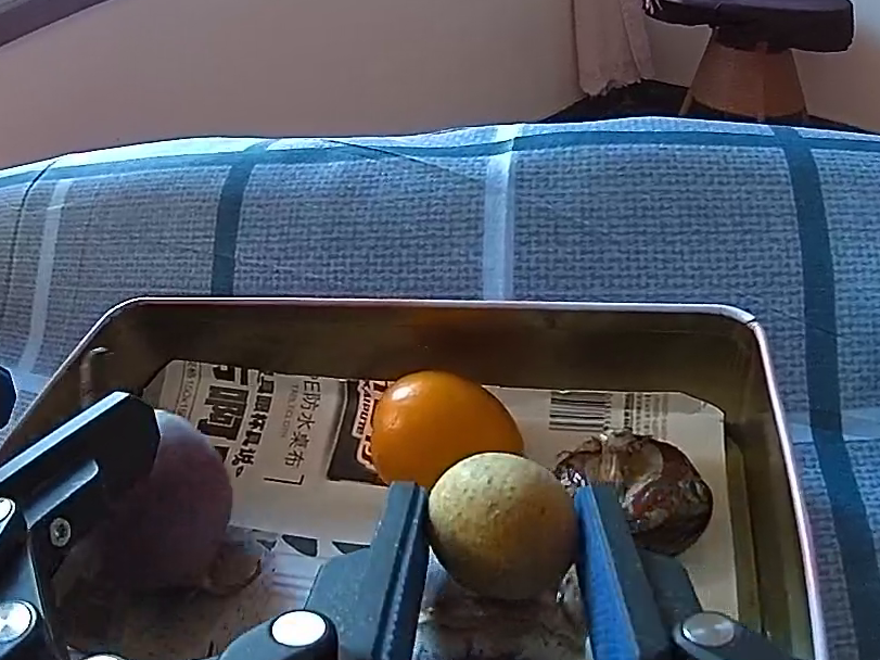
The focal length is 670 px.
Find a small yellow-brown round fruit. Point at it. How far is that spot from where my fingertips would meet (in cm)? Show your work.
Where the fingertips would meet: at (499, 513), depth ≈ 12.9 cm
Small yellow-brown round fruit: at (501, 515), depth ≈ 10.7 cm
Forward = object depth - fingertip depth = 10.7 - 12.9 = -2.2 cm
Right of the fingertips ≈ 0.0 cm
Down from the fingertips ≈ -0.6 cm
Total distance = √(forward² + right² + down²) = √((-2.2)² + 0.0² + (-0.6)²) = 2.3 cm
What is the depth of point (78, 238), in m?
0.254
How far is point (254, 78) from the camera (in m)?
1.308
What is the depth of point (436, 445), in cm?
16.7
